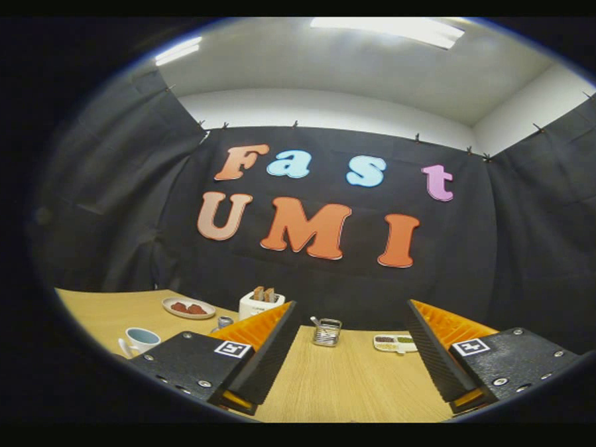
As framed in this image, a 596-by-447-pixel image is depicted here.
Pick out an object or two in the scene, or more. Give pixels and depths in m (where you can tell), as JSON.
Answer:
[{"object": "cup", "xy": [140, 340]}, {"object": "plate", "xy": [188, 307]}, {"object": "toaster", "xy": [260, 303]}, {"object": "wire basket", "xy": [327, 331]}, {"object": "wooden counter", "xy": [347, 386], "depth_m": 0.364}]

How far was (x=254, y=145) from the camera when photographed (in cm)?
124.1

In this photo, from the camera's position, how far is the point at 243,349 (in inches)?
2.93

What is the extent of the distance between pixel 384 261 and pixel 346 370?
2.005 feet

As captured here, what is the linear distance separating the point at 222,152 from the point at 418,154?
1.201 metres

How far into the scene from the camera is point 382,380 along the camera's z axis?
383 mm

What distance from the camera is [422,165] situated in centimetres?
104.2

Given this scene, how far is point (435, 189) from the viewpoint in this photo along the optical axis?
986mm

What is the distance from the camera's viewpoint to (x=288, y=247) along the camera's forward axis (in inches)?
40.50

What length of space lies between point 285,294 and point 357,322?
0.364 meters

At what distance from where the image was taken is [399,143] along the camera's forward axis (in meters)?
1.105

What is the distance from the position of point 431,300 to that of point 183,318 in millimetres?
1098

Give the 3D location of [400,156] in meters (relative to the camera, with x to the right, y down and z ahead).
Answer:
(0.561, -0.443, 1.075)

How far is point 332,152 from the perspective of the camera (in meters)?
1.137

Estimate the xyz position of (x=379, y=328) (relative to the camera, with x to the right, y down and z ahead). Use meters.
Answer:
(0.352, 0.565, 0.846)
